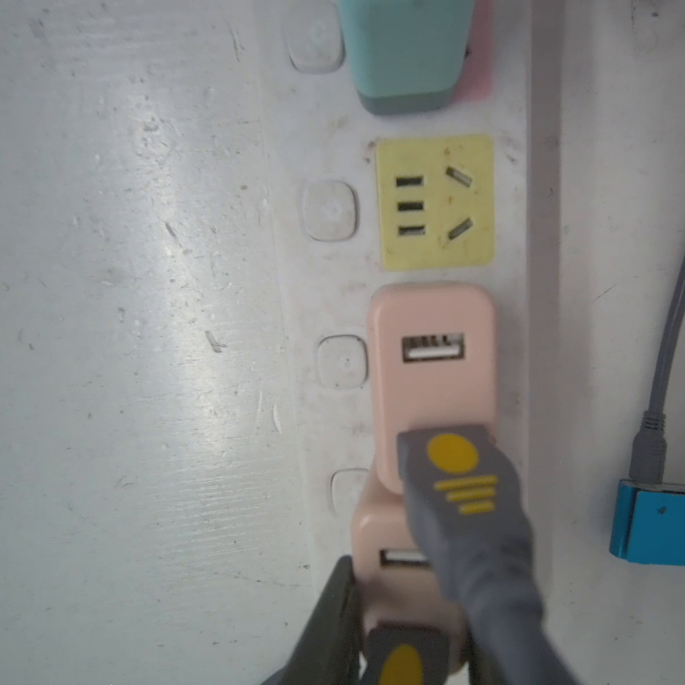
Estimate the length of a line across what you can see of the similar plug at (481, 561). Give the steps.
Physical span ≈ 1.5 cm
Endpoints: (435, 575), (533, 546)
Span in pixels = √((533 − 435)² + (575 − 546)²) = 102 px
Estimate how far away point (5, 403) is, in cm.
15.3
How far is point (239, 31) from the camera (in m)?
0.13
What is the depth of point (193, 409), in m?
0.16
